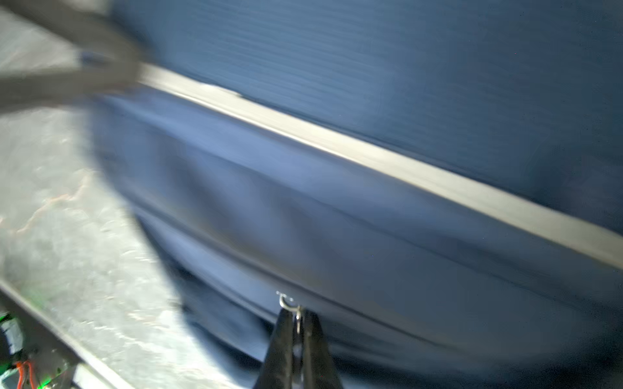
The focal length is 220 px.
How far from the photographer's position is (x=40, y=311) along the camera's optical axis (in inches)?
10.30

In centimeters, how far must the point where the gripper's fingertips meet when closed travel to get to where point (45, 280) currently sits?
34.4

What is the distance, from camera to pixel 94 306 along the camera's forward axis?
239 millimetres

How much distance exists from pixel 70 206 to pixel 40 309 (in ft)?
0.426

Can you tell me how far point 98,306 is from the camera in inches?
9.36

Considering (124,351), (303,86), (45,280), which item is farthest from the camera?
(45,280)

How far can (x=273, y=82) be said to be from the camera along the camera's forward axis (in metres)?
0.075

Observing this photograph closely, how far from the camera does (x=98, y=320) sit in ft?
0.780

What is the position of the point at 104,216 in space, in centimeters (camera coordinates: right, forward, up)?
(-20.8, 23.4, -2.1)

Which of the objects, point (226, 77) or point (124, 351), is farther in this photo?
point (124, 351)

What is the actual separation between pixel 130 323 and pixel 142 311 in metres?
0.022

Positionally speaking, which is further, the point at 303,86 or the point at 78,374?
the point at 78,374

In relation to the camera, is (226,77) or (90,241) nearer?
(226,77)

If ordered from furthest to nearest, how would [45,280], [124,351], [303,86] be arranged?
[45,280]
[124,351]
[303,86]

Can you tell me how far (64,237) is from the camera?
0.819 ft

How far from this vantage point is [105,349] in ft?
0.774

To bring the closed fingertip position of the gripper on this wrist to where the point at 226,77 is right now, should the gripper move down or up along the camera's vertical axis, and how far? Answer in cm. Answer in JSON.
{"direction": "up", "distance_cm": 9.1}

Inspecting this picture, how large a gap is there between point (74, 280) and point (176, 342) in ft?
0.475

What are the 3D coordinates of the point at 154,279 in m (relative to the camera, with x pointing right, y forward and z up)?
(-0.144, 0.218, -0.080)

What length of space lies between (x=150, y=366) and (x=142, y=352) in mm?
15

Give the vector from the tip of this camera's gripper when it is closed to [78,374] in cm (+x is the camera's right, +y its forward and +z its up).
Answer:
(-24.9, 15.3, -14.2)

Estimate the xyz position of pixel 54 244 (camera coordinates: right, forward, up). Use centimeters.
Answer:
(-28.5, 25.4, -5.4)

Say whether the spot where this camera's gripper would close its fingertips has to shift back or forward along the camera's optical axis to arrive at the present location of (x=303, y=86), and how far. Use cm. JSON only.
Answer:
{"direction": "back", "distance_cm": 2.2}

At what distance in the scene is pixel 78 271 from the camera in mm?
245

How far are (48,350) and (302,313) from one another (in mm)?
349

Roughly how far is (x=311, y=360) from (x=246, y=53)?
0.314 feet

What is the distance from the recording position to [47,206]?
0.256m
